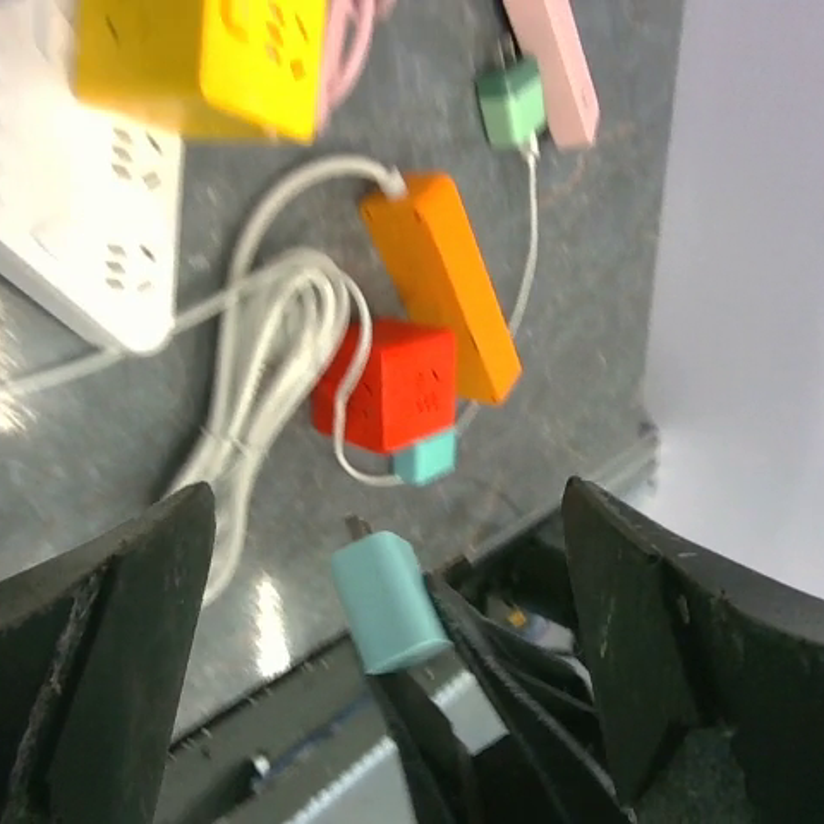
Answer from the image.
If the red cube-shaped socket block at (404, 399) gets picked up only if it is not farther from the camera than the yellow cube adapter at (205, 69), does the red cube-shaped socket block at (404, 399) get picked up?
No.
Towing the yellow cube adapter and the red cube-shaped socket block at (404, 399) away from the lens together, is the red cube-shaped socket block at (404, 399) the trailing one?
No.
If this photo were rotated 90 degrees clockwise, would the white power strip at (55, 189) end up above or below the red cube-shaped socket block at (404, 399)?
Above.
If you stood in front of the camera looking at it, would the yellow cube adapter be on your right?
Yes.
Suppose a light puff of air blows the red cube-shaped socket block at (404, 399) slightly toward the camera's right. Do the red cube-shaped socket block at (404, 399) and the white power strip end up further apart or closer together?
Further apart.
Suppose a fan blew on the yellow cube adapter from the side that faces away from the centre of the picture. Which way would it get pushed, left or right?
Right.
